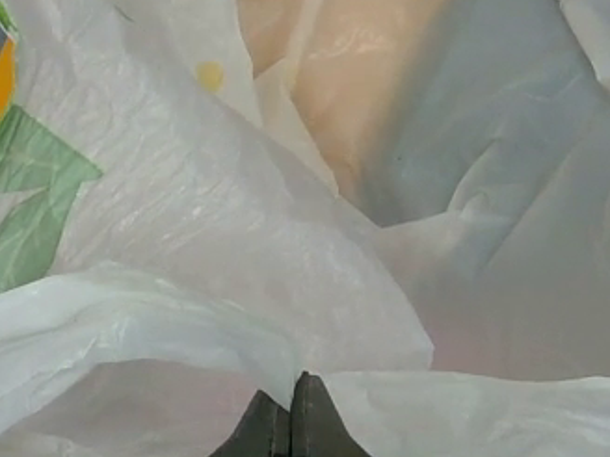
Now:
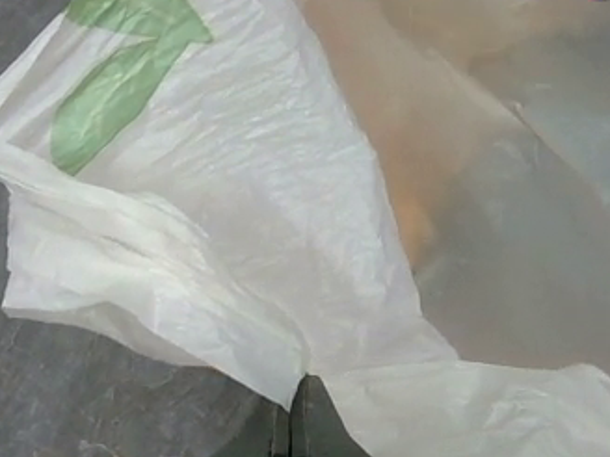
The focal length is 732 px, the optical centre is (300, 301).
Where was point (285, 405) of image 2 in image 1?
on the gripper
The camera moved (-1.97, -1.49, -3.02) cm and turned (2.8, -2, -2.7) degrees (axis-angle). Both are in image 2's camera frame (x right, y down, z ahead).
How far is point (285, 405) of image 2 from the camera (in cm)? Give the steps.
Same point in image 1: it moves with the camera, so can't triangulate
Depth ≈ 12.9 cm
